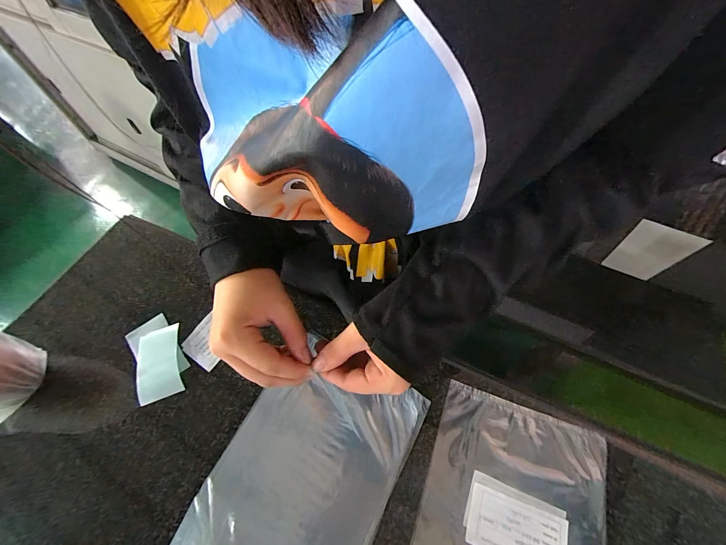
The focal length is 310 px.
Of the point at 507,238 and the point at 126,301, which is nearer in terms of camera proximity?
the point at 507,238

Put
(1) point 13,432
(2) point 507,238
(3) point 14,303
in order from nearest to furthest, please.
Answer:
(2) point 507,238 → (1) point 13,432 → (3) point 14,303

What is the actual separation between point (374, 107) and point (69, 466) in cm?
54.5

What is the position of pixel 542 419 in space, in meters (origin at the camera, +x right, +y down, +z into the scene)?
(0.230, 0.188, 0.391)

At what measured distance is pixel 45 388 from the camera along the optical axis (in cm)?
42.4

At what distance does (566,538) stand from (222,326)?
43.1 cm

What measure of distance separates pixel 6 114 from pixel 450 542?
288.2 cm

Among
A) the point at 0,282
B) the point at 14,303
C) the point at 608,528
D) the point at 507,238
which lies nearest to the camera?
the point at 507,238

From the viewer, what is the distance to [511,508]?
0.354 meters

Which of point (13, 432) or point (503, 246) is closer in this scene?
point (503, 246)

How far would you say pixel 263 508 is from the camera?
35.2 cm

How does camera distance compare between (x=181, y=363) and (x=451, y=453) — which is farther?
(x=181, y=363)

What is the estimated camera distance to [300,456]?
0.380 meters

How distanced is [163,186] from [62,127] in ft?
3.463

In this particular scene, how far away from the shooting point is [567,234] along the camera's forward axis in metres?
0.209

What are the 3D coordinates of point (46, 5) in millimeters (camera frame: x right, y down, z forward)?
(-843, -711, 814)

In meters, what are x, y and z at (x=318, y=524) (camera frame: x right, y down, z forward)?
(-0.050, 0.285, 0.345)

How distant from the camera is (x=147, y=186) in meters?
1.420

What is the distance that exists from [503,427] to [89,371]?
58.5 cm

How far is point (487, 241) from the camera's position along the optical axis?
216 mm

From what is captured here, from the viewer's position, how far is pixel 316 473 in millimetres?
372

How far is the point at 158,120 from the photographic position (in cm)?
26.4

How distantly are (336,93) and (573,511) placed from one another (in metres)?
0.482
